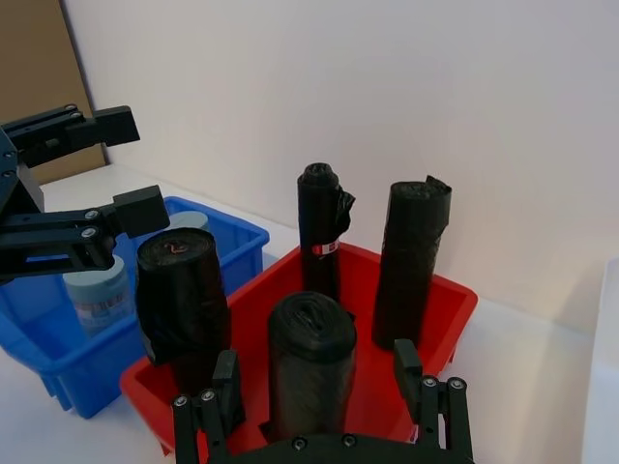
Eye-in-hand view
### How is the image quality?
The lighting is fairly even and the main objects are clear, though the picture is a little soft.

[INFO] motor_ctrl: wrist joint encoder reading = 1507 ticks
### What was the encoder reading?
1507 ticks

### Say the depth of the spot at (64, 166). Report lengths in inches. Format: JSON
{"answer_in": 28.6}

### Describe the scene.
A red bin holding four upright black rolls sits beside a blue bin containing pale-lidded containers. Black gripper fingers reach in at the bottom of the view, and another black gripper is at the left. Behind the bins is a plain white wall.

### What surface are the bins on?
They are on a plain white surface next to a white wall.

### How far is the spot at (392, 286) from where the picture was taken (inches)? Format: JSON
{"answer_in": 13.2}

### Which is closer to the camera if you compare the black rolls at pixel (309, 362) and the spot at (74, 102)? Format: JSON
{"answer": "black rolls at pixel (309, 362)"}

### Estimate the real-world distance between the spot at (411, 349) and the black rolls at pixel (309, 362). Report lengths in inches. Format: JSON
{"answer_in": 1.7}

